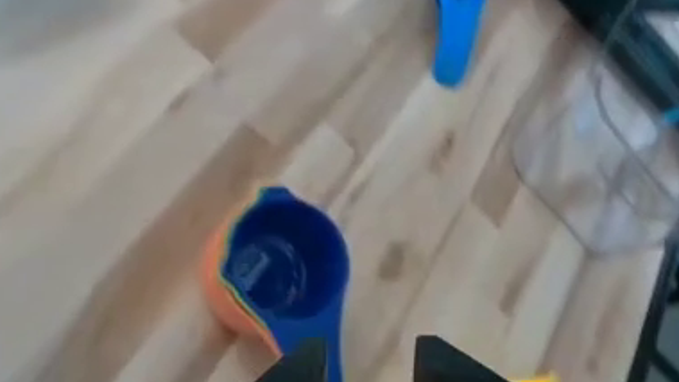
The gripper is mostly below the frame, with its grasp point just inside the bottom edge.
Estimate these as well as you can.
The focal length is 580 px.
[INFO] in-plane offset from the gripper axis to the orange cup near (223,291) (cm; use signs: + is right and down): -6.9, 7.3
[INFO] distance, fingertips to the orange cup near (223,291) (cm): 23.2
